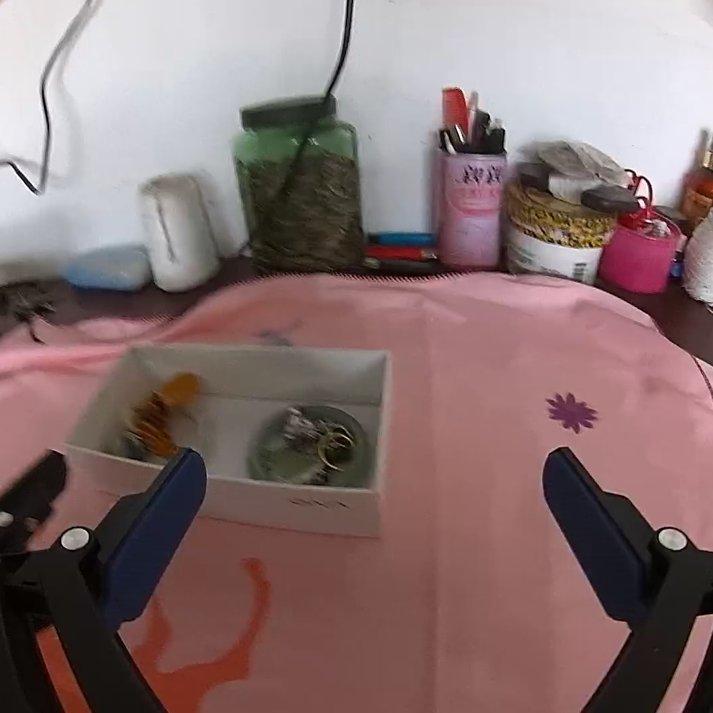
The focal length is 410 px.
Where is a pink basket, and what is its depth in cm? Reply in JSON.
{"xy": [636, 261], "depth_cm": 34.3}
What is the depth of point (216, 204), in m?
0.419
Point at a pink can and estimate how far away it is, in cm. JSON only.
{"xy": [472, 197], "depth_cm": 34.1}
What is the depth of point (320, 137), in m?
0.301
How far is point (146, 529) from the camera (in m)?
0.071
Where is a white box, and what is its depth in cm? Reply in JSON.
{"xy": [248, 384], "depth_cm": 26.4}
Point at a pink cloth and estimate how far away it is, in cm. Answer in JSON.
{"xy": [453, 642], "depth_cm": 14.6}
